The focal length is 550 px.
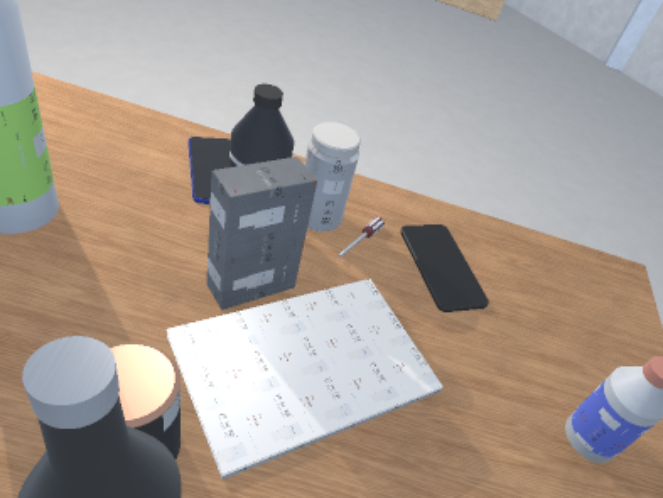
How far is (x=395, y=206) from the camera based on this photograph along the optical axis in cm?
82.0

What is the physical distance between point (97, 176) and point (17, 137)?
0.532ft

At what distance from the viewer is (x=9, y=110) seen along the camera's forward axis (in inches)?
21.98

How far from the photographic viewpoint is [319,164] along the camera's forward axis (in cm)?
67.2

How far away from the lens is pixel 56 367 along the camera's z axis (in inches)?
8.26

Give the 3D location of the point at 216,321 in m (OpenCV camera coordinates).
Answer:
(-0.120, 0.078, 0.598)

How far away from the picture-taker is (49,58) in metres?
2.056

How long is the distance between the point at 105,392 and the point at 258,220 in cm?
35.3

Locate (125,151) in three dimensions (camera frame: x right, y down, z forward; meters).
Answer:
(-0.276, -0.131, 0.789)

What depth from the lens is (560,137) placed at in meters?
2.462

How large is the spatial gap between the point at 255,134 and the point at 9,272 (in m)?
0.293

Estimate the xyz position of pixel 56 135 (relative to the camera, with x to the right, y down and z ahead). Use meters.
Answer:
(-0.362, -0.148, 0.783)

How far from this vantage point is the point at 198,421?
523mm

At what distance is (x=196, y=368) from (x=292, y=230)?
16.9cm

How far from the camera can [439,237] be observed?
776 mm

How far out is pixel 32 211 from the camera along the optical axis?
64.2 cm
